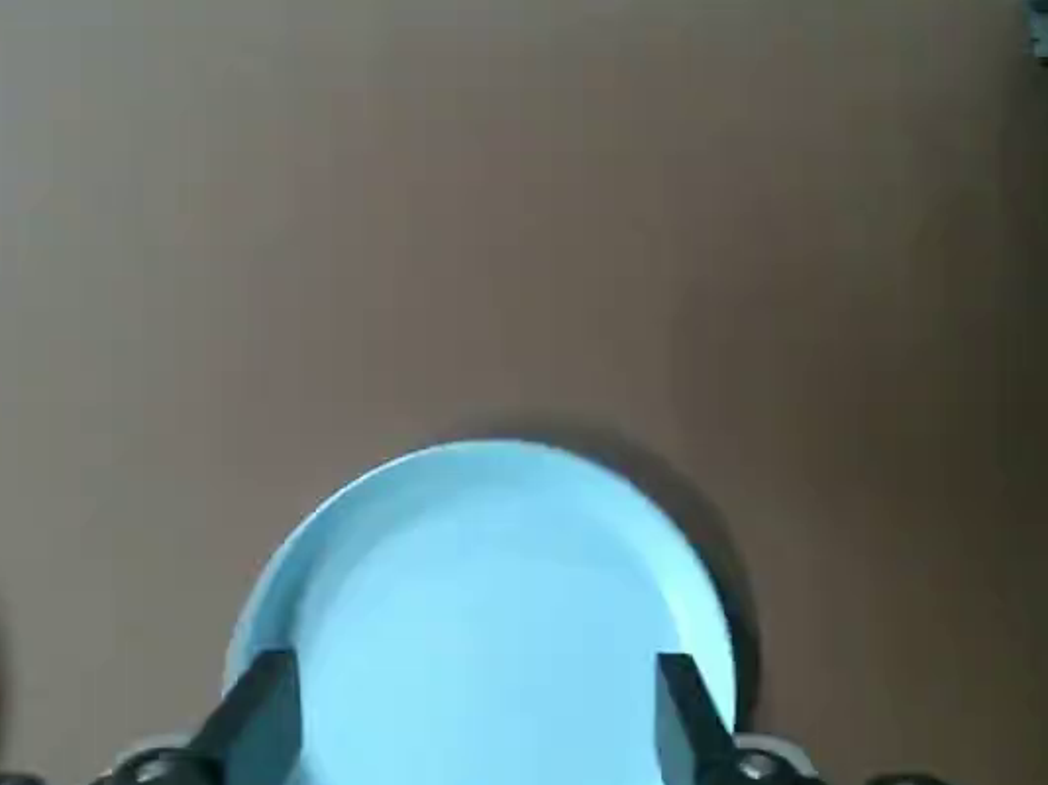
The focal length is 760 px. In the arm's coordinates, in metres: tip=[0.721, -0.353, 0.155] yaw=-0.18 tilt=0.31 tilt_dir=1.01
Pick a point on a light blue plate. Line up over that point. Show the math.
Light blue plate: pixel (501, 638)
Going straight down, the gripper lands at: (459, 608)
Gap right in the image ≈ 0.016 m
Gap up in the image ≈ -0.011 m
Image right, in the arm's axes = (cos(yaw), sin(yaw)) = (cos(-0.18), sin(-0.18)) = (0.984, -0.179)
Image up, in the arm's axes = (-sin(yaw), cos(yaw)) = (0.179, 0.984)
Move = gap right * image right + gap up * image up = 0.016 * (0.984, -0.179) + (-0.011) * (0.179, 0.984) = (0.014, -0.014) m
New position = tip + move = (0.721, -0.353) + (0.014, -0.014) = (0.735, -0.367) m
Length of the move = sqrt(0.014^2 + (-0.014)^2) = 0.01980 m
Already lined up (within 0.02 m)? 0.01980 < 0.02, so yes
